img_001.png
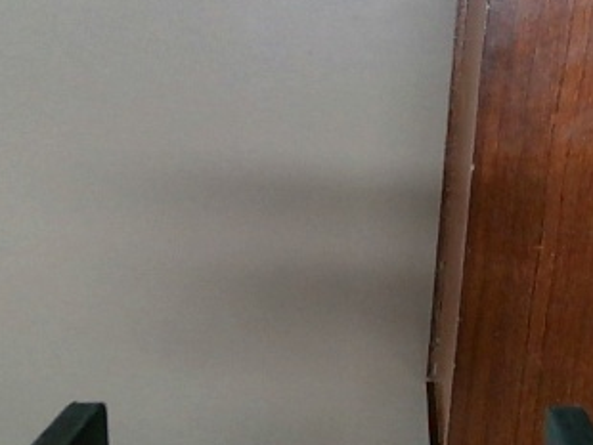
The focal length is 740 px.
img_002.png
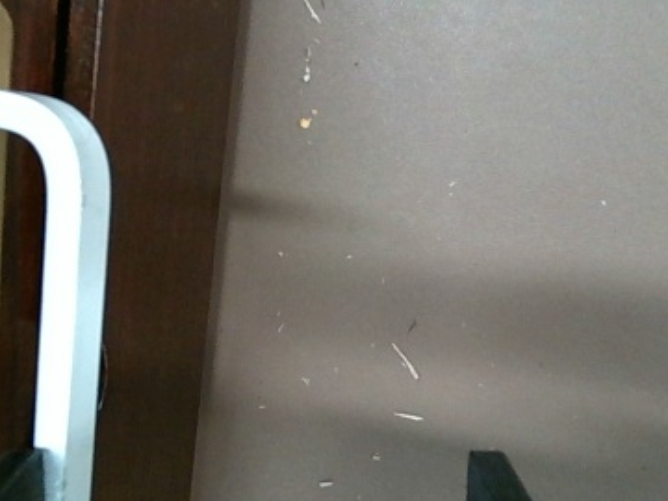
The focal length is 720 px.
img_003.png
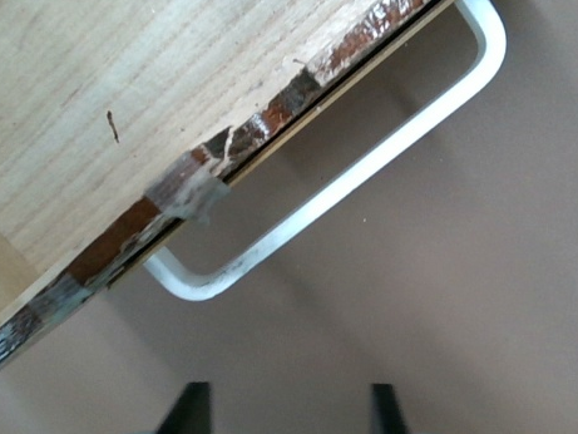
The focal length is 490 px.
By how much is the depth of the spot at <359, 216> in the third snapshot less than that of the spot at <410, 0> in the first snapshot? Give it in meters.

0.199 metres.

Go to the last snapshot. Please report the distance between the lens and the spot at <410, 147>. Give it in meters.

0.317 metres.

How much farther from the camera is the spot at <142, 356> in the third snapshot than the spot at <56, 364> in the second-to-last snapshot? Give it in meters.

0.244 metres.

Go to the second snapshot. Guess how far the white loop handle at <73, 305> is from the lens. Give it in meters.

0.140 metres.

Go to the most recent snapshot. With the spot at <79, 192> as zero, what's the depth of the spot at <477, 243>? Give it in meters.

0.082 metres.

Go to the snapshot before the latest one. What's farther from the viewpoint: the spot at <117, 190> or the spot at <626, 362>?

The spot at <626, 362>.

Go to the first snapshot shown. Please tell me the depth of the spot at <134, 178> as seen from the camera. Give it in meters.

0.599 metres.

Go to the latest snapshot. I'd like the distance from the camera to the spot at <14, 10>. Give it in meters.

0.225 metres.

